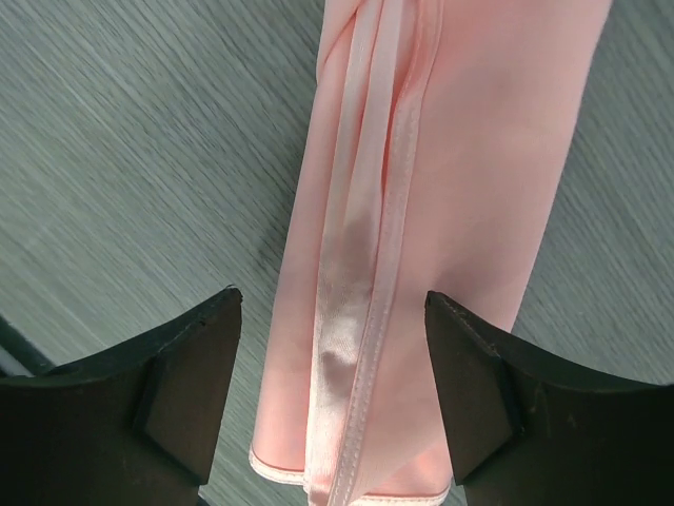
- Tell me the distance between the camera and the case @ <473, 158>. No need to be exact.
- The case @ <473, 158> sits about 13 centimeters away.
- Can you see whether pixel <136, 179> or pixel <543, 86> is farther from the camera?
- Looks like pixel <136, 179>.
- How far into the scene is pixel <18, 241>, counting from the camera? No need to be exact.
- 17 centimeters, roughly.
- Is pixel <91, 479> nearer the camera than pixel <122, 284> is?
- Yes
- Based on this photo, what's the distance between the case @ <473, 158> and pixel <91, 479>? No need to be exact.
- I'd say 12 centimeters.
